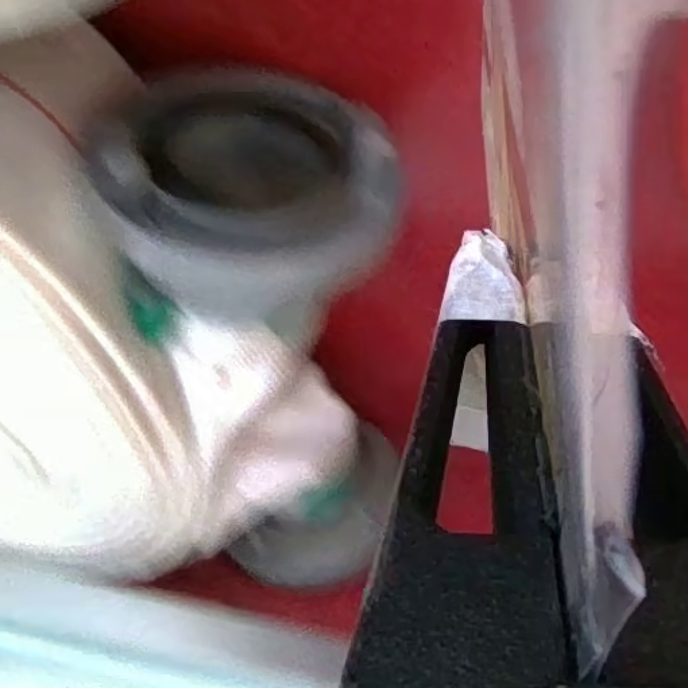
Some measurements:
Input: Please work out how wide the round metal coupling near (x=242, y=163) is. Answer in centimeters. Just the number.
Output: 9.9
